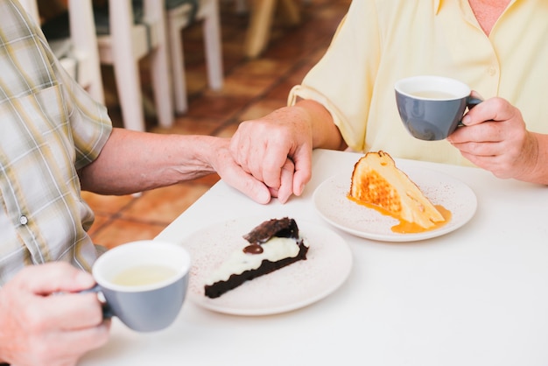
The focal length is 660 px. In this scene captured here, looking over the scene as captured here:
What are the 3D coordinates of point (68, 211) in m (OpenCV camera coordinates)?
(-0.34, 0.05, 1.08)

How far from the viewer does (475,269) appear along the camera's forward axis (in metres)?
0.89

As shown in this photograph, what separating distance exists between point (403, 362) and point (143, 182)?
0.71 metres

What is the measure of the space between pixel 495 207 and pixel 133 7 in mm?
2379

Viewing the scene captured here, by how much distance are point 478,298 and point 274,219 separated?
282mm

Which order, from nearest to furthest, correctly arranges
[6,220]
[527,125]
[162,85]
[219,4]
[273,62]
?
[6,220] → [527,125] → [162,85] → [273,62] → [219,4]

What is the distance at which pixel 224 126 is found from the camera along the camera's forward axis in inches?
127

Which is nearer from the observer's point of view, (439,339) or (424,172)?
(439,339)

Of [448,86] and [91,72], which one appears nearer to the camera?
[448,86]

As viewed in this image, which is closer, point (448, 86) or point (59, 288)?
point (59, 288)

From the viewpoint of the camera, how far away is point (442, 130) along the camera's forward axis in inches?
38.5

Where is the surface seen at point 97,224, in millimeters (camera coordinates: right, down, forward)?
(-660, 155, 2475)

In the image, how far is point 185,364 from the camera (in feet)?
2.39

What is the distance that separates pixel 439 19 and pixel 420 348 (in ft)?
2.36

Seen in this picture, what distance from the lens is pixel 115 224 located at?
2477mm

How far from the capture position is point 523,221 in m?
1.00

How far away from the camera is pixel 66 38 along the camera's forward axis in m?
2.50

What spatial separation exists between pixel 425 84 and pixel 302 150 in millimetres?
239

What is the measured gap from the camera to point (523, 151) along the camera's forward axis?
1041mm

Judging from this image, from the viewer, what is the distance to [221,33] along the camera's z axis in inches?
183

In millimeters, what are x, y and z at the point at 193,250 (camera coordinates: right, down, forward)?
(-112, 94, 917)

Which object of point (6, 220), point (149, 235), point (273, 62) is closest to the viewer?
point (6, 220)

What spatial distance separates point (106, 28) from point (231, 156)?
190 cm
